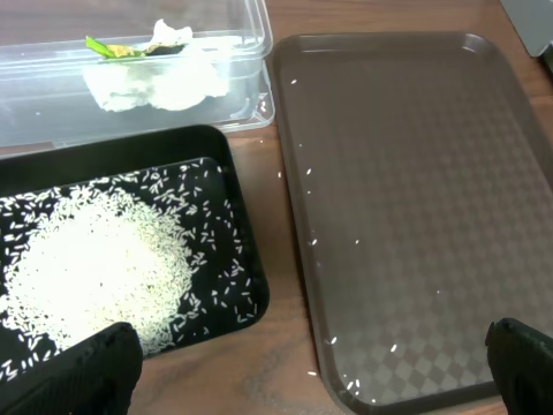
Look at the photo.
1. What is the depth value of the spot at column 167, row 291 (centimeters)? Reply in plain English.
From where the picture was taken, the spot at column 167, row 291 is about 32.4 cm away.
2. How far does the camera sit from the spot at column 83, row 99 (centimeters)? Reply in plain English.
The distance between the lens and the spot at column 83, row 99 is 33.0 cm.
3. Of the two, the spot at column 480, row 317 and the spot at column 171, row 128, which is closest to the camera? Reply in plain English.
Checking the spot at column 480, row 317 against the spot at column 171, row 128, the one with less depth is the spot at column 480, row 317.
